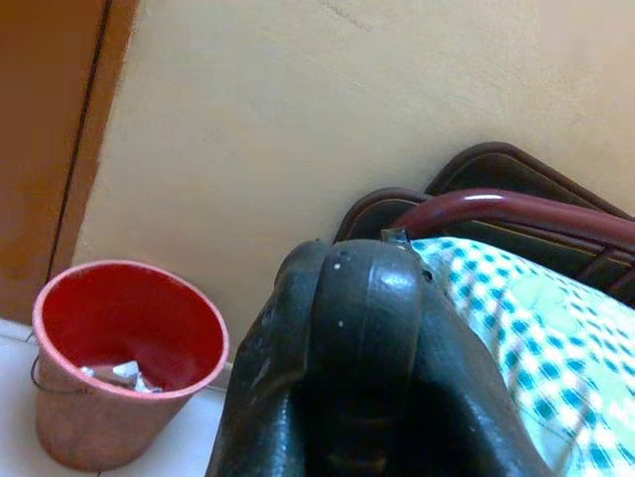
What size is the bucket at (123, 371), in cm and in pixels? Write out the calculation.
Actual span ≈ 28.3 cm
Edges: (40, 292), (171, 417)
Span in the image = √((171 − 40)² + (417 − 292)²) = 181 px
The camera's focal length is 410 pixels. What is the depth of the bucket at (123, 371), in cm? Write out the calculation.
Depth = focal length × actual span ÷ span in the image = 410 × 28.3 ÷ 181 = 64.1 cm
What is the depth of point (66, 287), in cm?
67.4
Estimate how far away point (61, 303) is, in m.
0.672
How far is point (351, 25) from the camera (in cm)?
58.8
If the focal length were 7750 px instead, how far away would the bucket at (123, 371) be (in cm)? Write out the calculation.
Depth = focal length × actual span ÷ span in the image = 7750 × 28.3 ÷ 181 = 1211.7 cm
